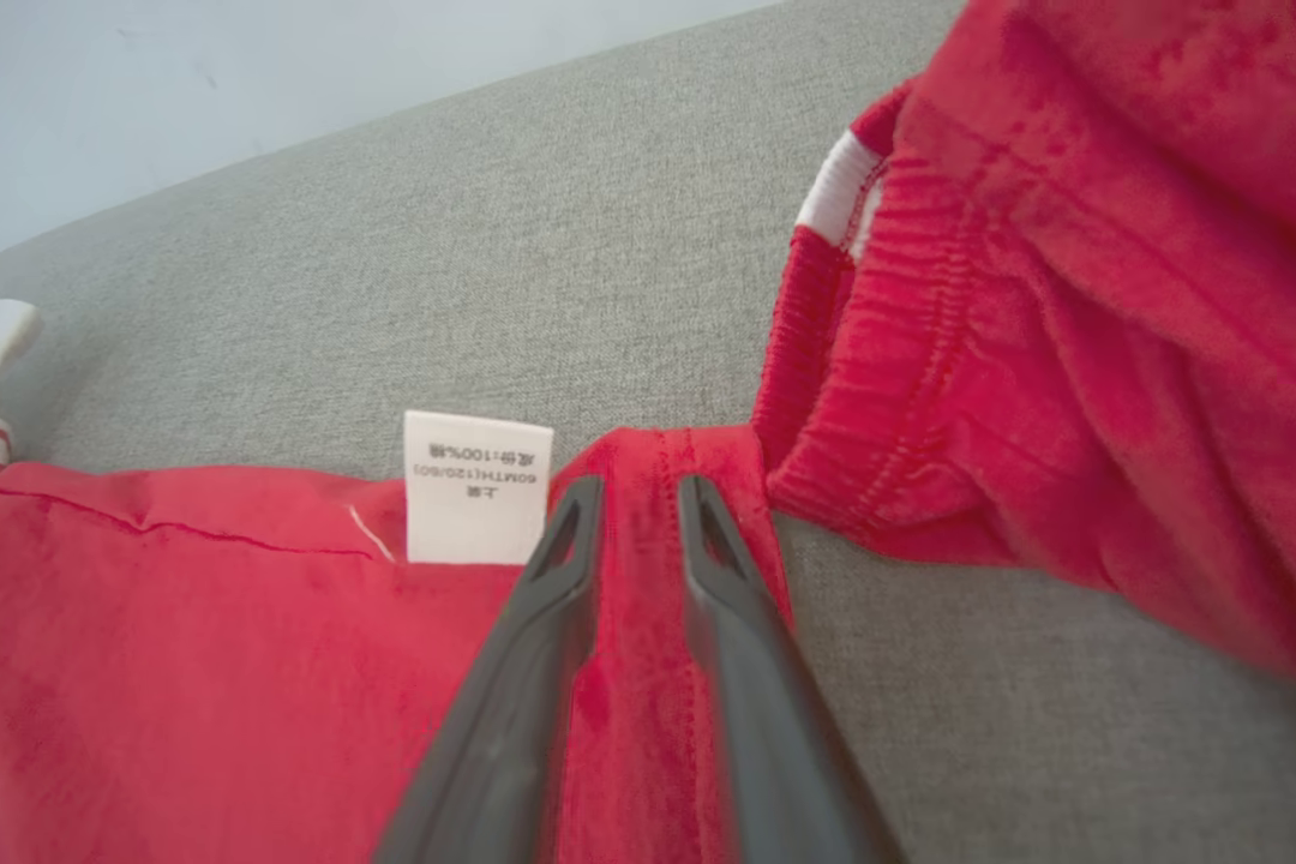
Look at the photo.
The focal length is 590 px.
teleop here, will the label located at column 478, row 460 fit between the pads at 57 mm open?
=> yes
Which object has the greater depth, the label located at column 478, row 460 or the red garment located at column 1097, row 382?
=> the label
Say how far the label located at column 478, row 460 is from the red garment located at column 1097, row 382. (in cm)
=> 9.3 cm
